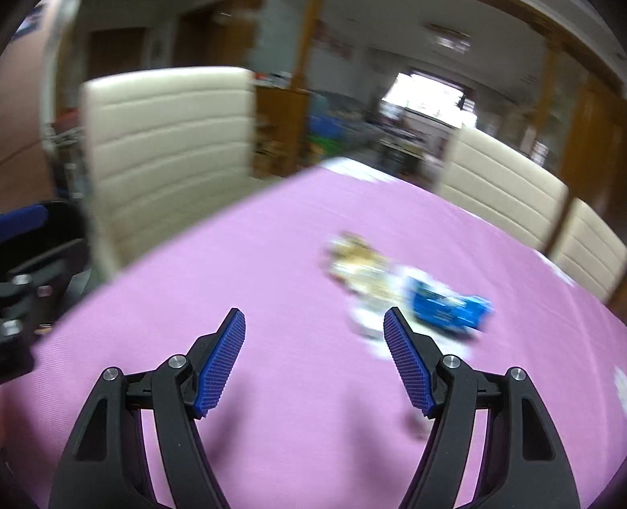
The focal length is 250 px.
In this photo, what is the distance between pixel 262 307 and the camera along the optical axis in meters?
0.197

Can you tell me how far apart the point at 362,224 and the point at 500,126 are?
5.163m

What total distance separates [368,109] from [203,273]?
5814 mm

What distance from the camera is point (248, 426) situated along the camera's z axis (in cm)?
12.1

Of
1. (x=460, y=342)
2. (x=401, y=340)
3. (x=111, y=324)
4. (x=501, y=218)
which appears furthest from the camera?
(x=501, y=218)

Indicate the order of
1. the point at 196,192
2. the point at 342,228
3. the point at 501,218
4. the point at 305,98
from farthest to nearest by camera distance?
the point at 305,98
the point at 501,218
the point at 196,192
the point at 342,228

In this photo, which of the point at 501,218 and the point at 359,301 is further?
the point at 501,218

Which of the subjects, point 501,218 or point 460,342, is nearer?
point 460,342

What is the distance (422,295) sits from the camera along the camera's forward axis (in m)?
0.218

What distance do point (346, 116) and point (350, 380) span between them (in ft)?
14.936

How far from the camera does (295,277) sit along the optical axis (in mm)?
231

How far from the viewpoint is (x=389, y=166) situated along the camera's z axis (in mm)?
2982

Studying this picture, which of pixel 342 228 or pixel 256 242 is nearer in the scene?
pixel 256 242

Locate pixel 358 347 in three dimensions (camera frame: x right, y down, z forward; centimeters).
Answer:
(3.5, 7.3, 18.3)

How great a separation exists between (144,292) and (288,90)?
2203 millimetres

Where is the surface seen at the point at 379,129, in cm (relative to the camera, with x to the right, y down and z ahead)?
(122.7, -231.8, 406.9)

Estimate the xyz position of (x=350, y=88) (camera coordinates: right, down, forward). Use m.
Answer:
(0.734, -3.346, 4.151)

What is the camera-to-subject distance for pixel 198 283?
0.202 meters

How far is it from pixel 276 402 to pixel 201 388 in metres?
0.091

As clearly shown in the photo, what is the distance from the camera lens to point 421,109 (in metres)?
4.313

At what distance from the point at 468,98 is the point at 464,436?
5813 mm

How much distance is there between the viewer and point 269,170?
2187mm

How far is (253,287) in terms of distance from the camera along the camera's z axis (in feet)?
0.696
